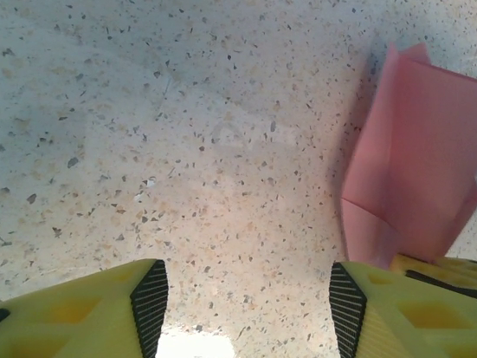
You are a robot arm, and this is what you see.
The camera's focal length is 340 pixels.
- the paper @ (412, 195) lateral offset from jaws: right: 0.097 metres
- the paper @ (412, 195) along-axis distance ahead of gripper: 0.101 metres
